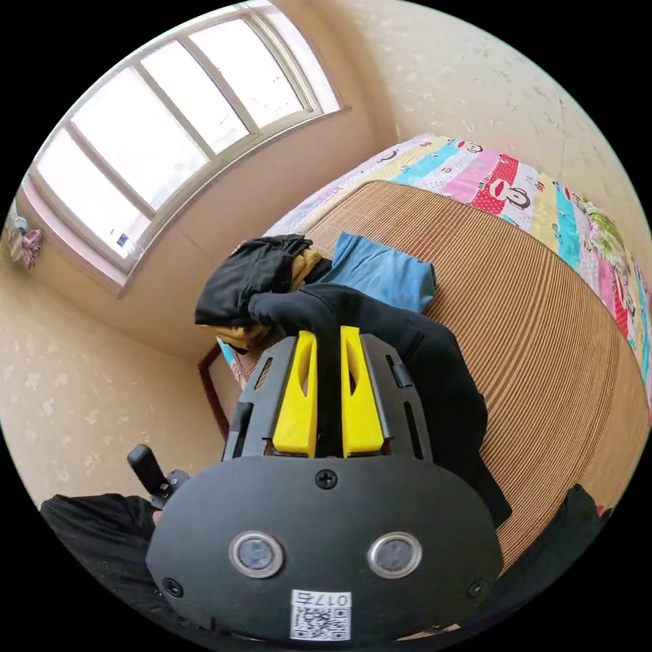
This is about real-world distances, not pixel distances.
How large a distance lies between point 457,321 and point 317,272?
286 millimetres

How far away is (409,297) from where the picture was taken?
0.925 ft

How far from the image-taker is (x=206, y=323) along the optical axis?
0.35 meters

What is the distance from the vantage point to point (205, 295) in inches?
14.77

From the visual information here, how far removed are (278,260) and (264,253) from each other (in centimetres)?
6.0

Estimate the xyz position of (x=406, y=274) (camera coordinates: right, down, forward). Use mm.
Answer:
(143, -100, 303)

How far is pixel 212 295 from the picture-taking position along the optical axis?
0.36m

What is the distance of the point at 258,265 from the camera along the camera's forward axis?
36.1 cm

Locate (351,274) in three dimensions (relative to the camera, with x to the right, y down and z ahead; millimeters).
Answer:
(57, -122, 387)

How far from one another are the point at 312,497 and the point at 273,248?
427 mm

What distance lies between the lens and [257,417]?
6.6 cm

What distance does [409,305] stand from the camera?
0.904ft

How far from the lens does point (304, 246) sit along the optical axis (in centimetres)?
38.1

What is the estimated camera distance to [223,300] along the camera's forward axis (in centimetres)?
34.1

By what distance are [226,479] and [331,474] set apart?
3.1cm

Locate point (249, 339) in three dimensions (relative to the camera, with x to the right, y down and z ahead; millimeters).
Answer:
(-145, 15, 349)

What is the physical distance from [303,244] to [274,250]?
0.07 m
